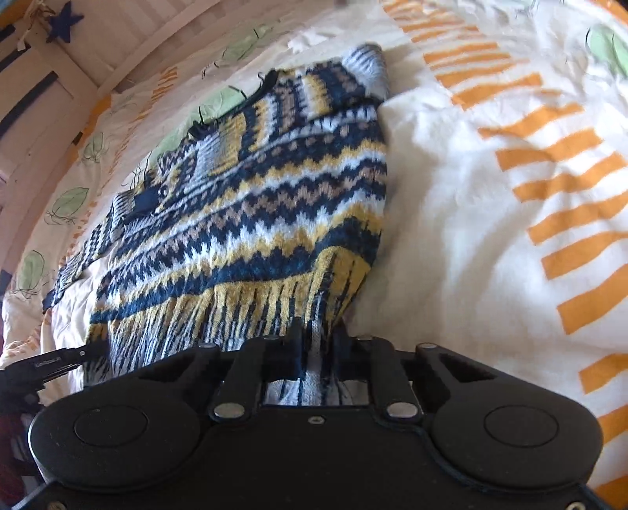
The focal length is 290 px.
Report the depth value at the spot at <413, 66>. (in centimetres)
Close to 25.9 cm.
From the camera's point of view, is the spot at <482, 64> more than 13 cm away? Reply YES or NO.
YES.
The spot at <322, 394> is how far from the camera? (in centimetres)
It's 11.4 cm away.
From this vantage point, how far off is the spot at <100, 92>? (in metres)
1.015 m or so.
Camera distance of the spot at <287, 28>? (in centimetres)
57.1 cm, roughly.
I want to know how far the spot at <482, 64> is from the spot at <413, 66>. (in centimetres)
It comes to 7.8 cm.
